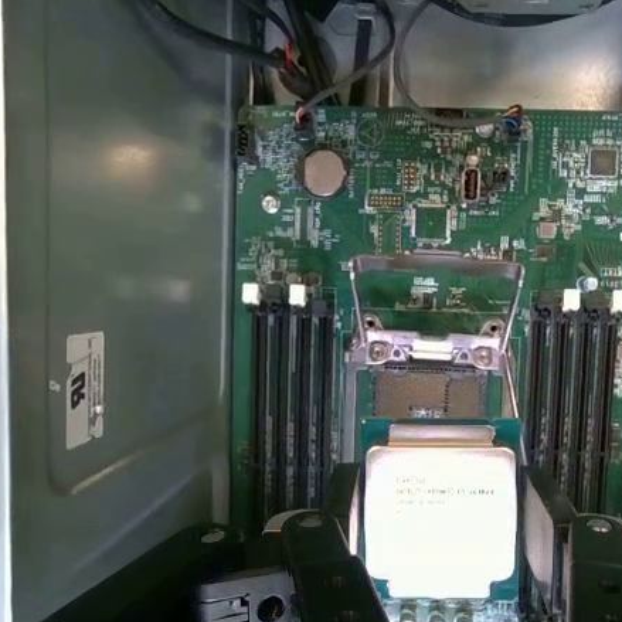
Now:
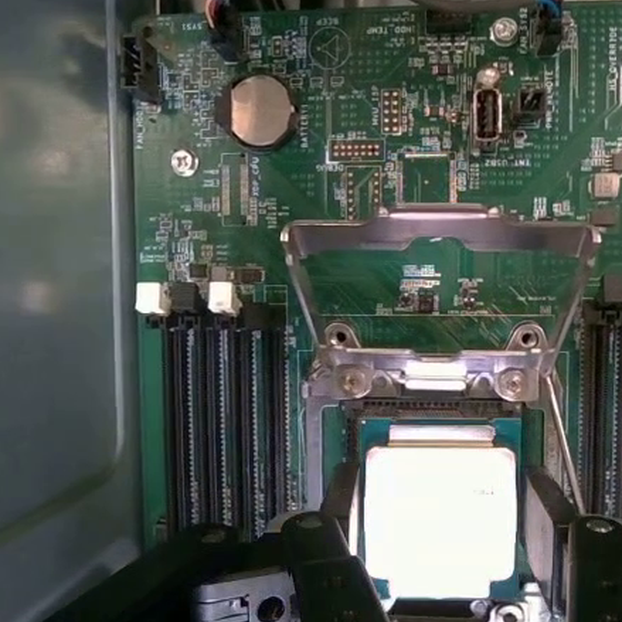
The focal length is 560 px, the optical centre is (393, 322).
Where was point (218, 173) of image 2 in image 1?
[293, 212]
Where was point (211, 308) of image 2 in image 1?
[290, 302]
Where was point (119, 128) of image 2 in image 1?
[229, 179]
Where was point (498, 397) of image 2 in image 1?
[472, 366]
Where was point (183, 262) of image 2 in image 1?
[267, 270]
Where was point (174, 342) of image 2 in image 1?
[261, 322]
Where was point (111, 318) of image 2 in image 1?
[220, 304]
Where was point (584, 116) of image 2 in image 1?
[535, 184]
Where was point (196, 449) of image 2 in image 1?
[271, 394]
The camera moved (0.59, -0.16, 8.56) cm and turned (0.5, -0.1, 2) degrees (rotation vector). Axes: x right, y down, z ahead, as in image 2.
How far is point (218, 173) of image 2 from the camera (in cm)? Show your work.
In image 1: (293, 212)
Lens distortion: small
Without the rotation = (293, 212) rotated by (-0.5, 0.1, -2) degrees = (290, 221)
Parallax in x = 290 - 218 = 72 px
Pixels from centre = 290 - 393 = -103 px
Depth = (focal length * move right - pixels from centre * move ahead) / parallax = (560 * 0.59 - (-103) * 8.56) / 72 = (330.4 - (-881.68)) / 72 = 1212.08 / 72 = 16.8 cm
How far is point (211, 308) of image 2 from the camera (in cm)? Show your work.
In image 1: (290, 302)
Lens distortion: small
Without the rotation = (290, 302) rotated by (-0.5, 0.1, -2) degrees = (290, 310)
Parallax in x = 290 - 211 = 79 px
Pixels from centre = 290 - 393 = -103 px
Depth = (focal length * move right - pixels from centre * move ahead) / parallax = (560 * 0.59 - (-103) * 8.56) / 79 = (330.4 - (-881.68)) / 79 = 1212.08 / 79 = 15.3 cm
